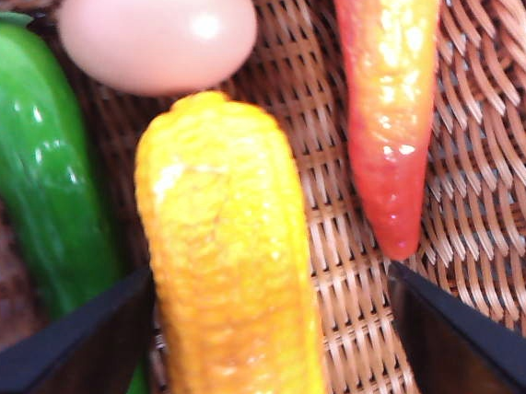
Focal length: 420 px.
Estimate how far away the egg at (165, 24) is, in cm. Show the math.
Real size ≈ 6.2 cm
Edge pixels: (57, 24), (256, 24)
Size in pixels = 256 - 57 = 199 px
Depth = focal length · real size / size in pixels = 420 · 6.2 / 199 = 13.1 cm
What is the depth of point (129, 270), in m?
0.137
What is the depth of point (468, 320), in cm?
8.6
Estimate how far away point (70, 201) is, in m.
0.126
